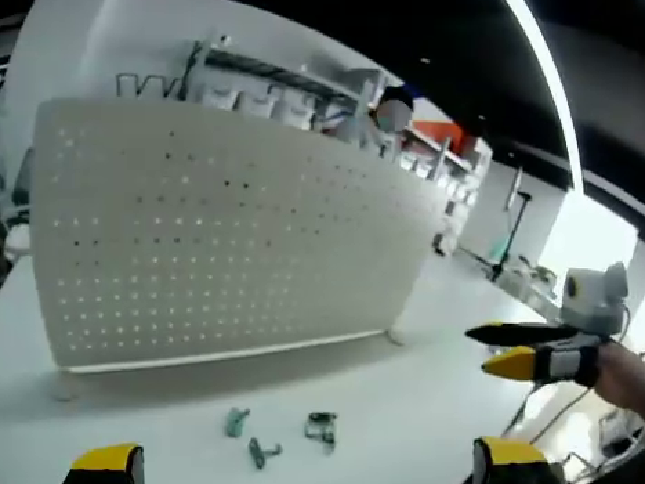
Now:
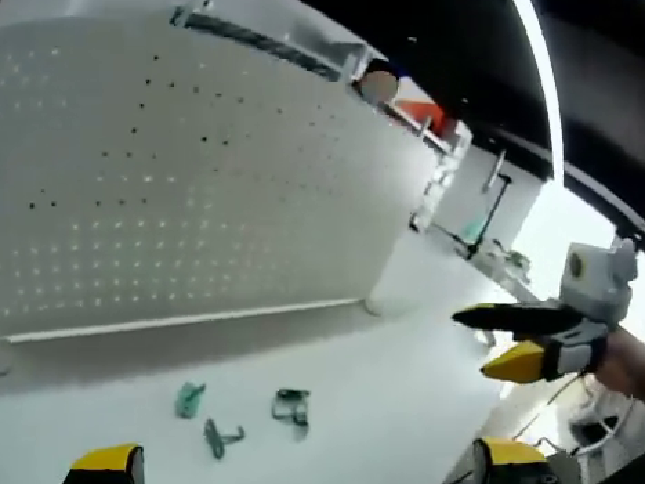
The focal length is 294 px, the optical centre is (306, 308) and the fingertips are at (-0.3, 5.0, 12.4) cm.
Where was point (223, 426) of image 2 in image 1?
[264, 443]
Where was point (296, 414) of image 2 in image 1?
[325, 433]
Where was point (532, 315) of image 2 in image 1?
[532, 332]
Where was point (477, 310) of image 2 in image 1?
[486, 328]
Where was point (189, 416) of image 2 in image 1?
[236, 436]
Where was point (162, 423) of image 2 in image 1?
[212, 441]
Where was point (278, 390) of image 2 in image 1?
[310, 414]
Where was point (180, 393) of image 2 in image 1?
[228, 417]
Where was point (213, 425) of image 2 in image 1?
[256, 442]
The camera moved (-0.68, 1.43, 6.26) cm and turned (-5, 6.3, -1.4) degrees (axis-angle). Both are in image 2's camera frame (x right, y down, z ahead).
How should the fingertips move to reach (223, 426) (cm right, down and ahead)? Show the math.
In image 1: (264, 443)
Lens distortion: too large to triangulate
Depth ≈ 29.6 cm
Right of the camera ≈ -9.1 cm
Down from the camera ≈ 12.9 cm
Offset = (right, down, depth) - fingertips = (-9.1, 12.9, 29.6) - (-0.3, 5.0, 12.4) = (-8.8, 7.9, 17.2) cm
Between the fingers? no
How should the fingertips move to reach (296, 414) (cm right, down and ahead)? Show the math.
In image 1: (325, 433)
Lens distortion: too large to triangulate
Depth ≈ 34.3 cm
Right of the camera ≈ -1.2 cm
Down from the camera ≈ 12.8 cm
Offset = (right, down, depth) - fingertips = (-1.2, 12.8, 34.3) - (-0.3, 5.0, 12.4) = (-0.9, 7.8, 21.9) cm
Between the fingers? no
